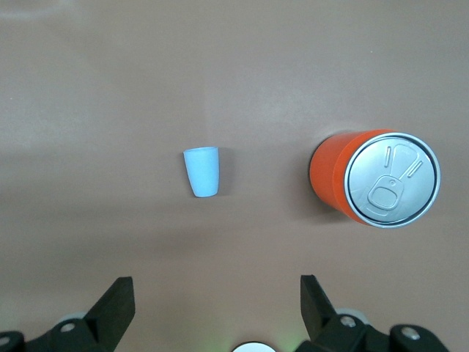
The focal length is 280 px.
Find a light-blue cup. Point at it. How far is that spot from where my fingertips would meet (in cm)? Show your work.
Where the fingertips would meet: at (217, 280), depth ≈ 16.4 cm
Light-blue cup: at (201, 160), depth ≈ 62.1 cm
Forward = object depth − fingertip depth = 62.1 − 16.4 = 45.7 cm
Right of the fingertips ≈ -6.6 cm
Down from the fingertips ≈ -9.5 cm
Straight-line distance = √(forward² + right² + down²) = √(45.7² + (-6.6)² + (-9.5)²) = 47.1 cm
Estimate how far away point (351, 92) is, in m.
0.66
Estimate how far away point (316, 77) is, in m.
0.65
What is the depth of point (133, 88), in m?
0.66
